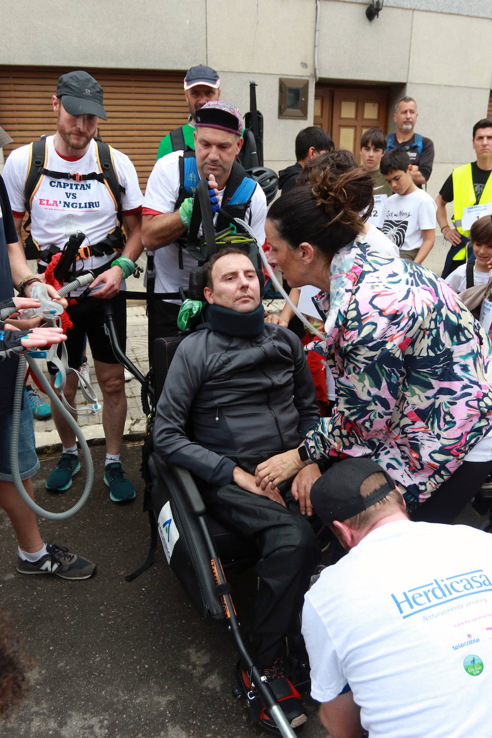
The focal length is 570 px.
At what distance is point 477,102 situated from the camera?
8.55 m

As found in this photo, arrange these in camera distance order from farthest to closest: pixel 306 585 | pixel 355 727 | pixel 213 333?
pixel 213 333
pixel 306 585
pixel 355 727

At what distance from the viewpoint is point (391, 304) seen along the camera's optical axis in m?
1.68

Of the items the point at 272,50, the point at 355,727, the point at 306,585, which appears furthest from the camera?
the point at 272,50

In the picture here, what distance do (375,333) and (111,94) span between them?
6.17 m

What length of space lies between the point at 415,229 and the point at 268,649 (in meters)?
3.67

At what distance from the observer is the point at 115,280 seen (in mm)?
3037

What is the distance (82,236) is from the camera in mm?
2859

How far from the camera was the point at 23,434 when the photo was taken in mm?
2473

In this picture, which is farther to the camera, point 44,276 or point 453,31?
point 453,31

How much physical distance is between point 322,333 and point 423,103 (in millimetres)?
7464

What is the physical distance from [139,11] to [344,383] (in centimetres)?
630

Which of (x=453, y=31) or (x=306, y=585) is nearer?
(x=306, y=585)

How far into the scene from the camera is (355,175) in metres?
1.80

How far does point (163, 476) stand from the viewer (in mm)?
2336

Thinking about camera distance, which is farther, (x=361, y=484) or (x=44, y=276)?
(x=44, y=276)

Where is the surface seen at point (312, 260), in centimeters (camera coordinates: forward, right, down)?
(186, 22, -35)

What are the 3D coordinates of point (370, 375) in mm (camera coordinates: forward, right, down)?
(1743, 380, 21)

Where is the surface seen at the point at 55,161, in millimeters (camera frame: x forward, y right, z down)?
(3000, -1001, -1092)

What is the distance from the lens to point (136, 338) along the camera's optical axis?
5949 millimetres

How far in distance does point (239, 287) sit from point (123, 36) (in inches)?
210

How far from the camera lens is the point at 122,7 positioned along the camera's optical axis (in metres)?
6.32

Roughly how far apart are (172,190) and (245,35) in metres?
5.07
